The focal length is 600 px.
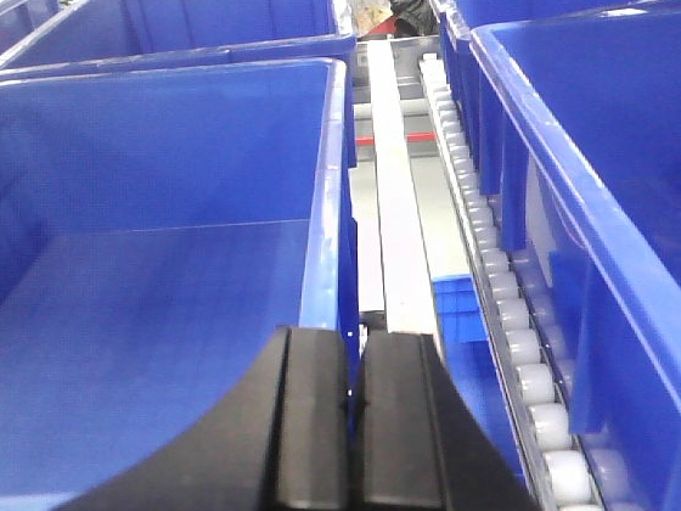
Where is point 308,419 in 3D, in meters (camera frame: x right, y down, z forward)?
(-0.005, 0.025, 0.093)

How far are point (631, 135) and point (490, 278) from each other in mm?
217

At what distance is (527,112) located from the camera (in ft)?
1.24

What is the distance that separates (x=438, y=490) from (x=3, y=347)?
0.49m

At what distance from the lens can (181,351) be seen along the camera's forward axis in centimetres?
46.0

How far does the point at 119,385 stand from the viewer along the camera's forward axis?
43.7 centimetres

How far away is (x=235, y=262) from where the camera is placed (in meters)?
0.55

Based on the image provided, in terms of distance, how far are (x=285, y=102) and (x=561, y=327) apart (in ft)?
0.96

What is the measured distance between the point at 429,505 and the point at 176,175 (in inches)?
20.71

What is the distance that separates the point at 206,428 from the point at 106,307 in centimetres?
46.2

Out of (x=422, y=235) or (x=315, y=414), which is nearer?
(x=315, y=414)

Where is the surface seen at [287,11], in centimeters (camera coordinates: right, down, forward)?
(-8.7, -40.0, 97.6)

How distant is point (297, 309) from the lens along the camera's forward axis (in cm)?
48.9

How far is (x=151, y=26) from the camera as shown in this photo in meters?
0.99

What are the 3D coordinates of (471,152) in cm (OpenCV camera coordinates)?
(15.0, -11.8, 68.7)

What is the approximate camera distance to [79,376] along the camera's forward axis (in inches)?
17.61

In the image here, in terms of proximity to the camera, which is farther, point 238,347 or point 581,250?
point 238,347

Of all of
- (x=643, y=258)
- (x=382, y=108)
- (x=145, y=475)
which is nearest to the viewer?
(x=145, y=475)

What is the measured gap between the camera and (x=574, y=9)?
0.87m

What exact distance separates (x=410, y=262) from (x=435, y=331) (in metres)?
0.07

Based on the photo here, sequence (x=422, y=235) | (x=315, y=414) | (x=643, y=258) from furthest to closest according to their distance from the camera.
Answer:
(x=422, y=235) > (x=643, y=258) > (x=315, y=414)

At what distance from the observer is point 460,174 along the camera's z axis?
26.38 inches
